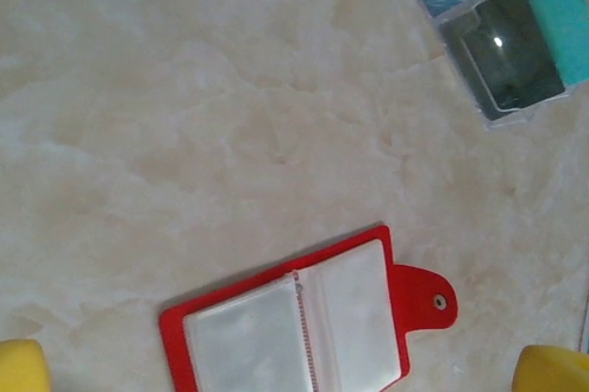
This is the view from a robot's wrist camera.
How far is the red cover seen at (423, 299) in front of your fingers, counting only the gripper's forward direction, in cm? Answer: 17.1 centimetres
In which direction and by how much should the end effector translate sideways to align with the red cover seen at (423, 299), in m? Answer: Right by 0.092 metres
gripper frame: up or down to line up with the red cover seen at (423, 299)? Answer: Down
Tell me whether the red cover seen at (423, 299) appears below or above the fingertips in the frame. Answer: Above
